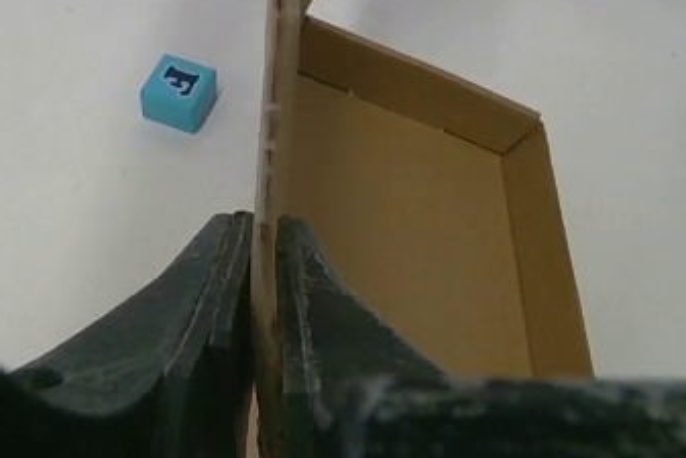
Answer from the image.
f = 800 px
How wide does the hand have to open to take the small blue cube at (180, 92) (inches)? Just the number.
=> 1.4
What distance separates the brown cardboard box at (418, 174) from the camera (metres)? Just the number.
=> 0.359
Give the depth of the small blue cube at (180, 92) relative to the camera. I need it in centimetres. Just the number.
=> 38.7
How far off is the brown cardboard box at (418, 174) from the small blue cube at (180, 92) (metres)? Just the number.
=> 0.120
